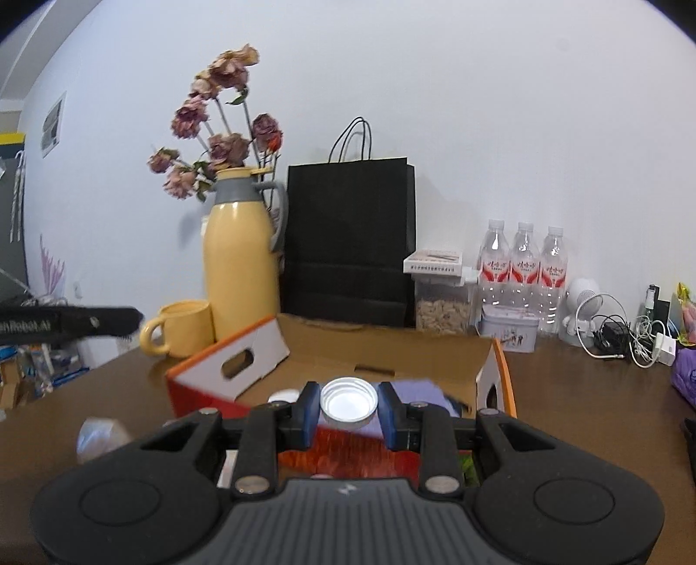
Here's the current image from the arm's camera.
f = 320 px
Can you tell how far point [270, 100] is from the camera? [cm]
approximately 66.6 cm
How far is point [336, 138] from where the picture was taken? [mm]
approximately 648 mm
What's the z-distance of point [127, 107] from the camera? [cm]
approximately 83.0 cm
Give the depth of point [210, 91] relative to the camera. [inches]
approximately 19.6 in
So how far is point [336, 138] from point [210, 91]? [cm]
approximately 30.0 cm
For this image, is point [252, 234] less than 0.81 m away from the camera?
yes
